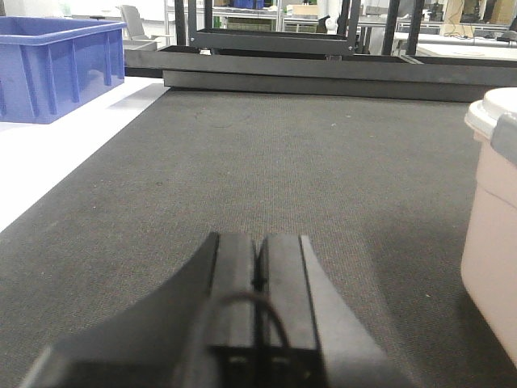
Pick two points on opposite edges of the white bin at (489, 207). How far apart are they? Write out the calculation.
Physical span ~ 16.4 cm
Opposite edges: (489, 91), (489, 324)
Apparent span = 324 - 91 = 233 px
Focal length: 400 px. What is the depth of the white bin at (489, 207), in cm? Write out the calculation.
Distance = focal length * physical span / apparent span = 400 * 16.4 / 233 = 28.2 cm
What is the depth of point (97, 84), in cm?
90.3
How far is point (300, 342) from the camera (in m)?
0.071
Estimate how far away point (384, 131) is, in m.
0.716
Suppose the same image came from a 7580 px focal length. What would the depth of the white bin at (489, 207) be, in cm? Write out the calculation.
Distance = focal length * physical span / apparent span = 7580 * 16.4 / 233 = 533.5 cm
